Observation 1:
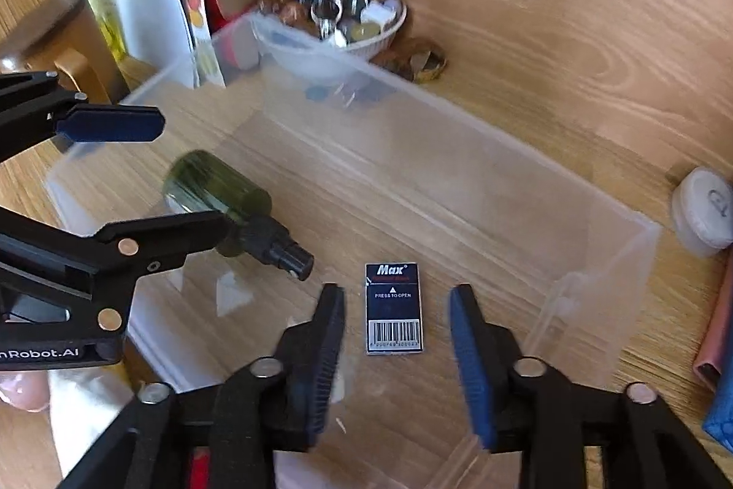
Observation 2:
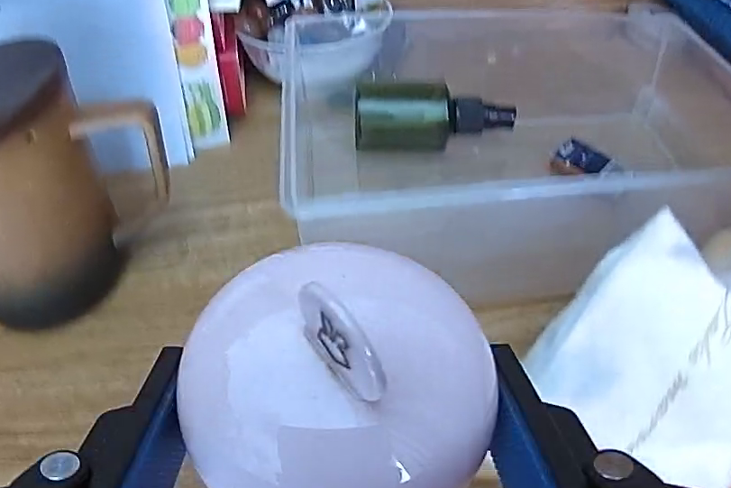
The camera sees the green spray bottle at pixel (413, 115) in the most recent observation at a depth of 301 mm.
